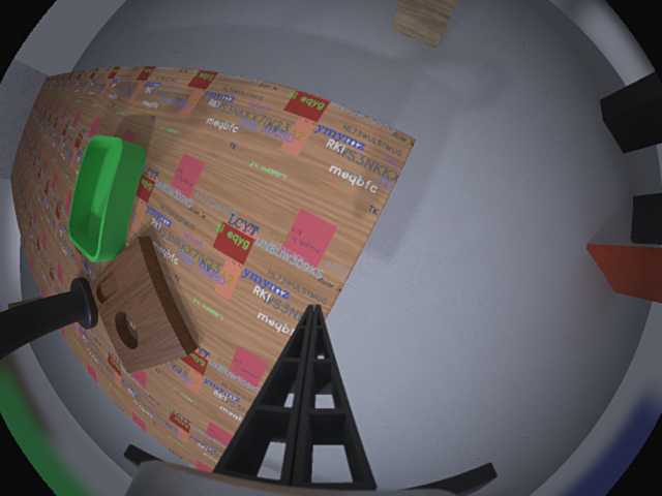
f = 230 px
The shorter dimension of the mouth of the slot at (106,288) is 2.7 cm.
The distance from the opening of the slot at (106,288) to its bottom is 0.9 cm.
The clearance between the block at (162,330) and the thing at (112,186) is 0.6 cm.
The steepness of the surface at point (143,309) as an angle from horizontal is 0 deg.
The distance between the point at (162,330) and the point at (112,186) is 17.4 cm.
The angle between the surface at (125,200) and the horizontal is 90 deg.
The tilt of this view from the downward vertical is 4 deg.
